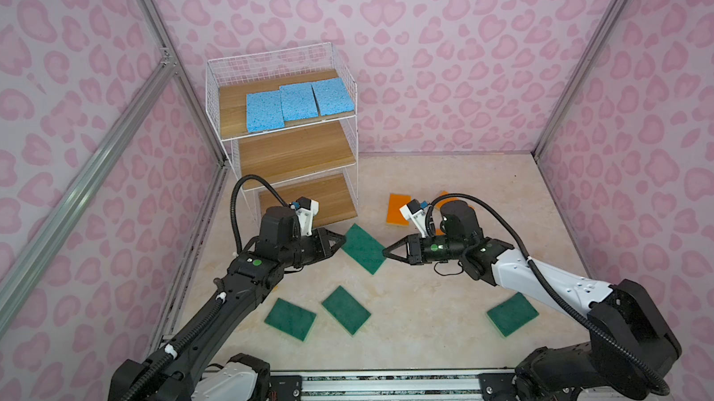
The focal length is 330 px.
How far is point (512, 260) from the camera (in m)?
0.589
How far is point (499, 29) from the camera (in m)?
0.921
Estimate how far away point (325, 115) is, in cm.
73.5
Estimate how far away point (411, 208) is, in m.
0.768
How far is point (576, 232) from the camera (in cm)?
106.4
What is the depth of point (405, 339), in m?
0.829
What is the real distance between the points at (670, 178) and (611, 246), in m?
0.254
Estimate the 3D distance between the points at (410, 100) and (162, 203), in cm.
81.0
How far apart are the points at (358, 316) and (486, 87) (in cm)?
79.3
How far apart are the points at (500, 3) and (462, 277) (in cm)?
74.3
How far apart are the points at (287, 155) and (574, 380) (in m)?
0.763
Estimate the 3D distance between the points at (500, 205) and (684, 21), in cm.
61.0
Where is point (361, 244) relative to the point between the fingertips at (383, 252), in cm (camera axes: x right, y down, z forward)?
-5.3, -1.8, 0.7
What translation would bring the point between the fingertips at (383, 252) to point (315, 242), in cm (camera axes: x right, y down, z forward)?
-15.0, -3.7, -7.5
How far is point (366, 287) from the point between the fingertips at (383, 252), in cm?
17.2
